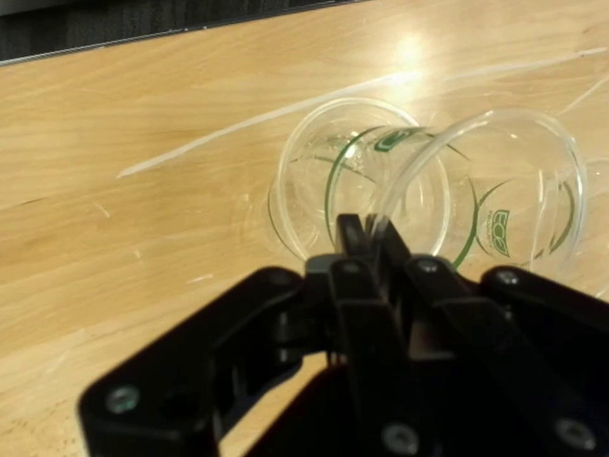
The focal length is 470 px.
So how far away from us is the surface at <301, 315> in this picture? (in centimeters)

11.9cm from the camera.

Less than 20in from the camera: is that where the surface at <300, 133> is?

yes

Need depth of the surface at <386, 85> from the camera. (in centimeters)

It's roughly 34.4cm from the lens.

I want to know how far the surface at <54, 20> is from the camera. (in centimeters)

It's roughly 94.5cm from the lens.

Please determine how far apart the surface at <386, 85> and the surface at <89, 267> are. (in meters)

Approximately 0.241m.

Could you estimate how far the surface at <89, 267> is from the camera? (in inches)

11.4in, roughly.

